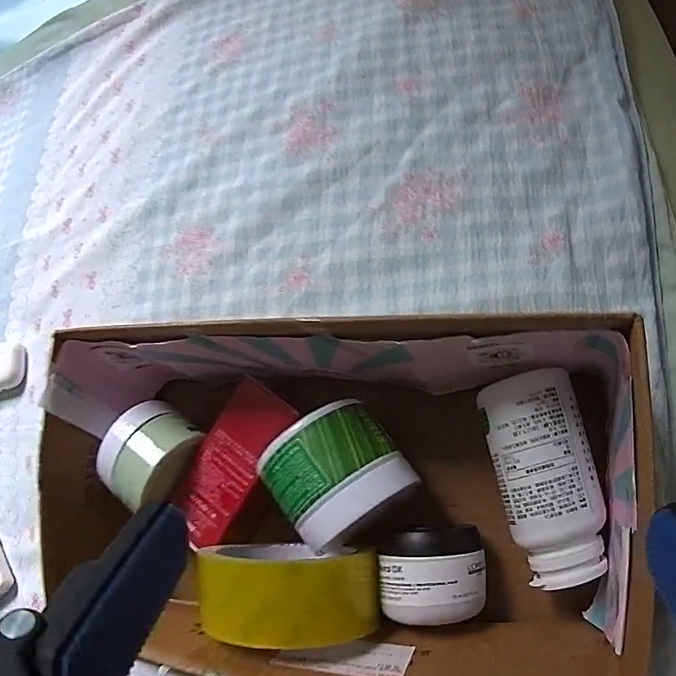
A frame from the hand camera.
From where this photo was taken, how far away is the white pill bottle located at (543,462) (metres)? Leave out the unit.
0.24
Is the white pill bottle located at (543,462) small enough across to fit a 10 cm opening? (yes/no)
yes
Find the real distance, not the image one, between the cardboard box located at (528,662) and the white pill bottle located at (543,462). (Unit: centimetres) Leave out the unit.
10
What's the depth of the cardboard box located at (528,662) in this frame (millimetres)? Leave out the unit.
218
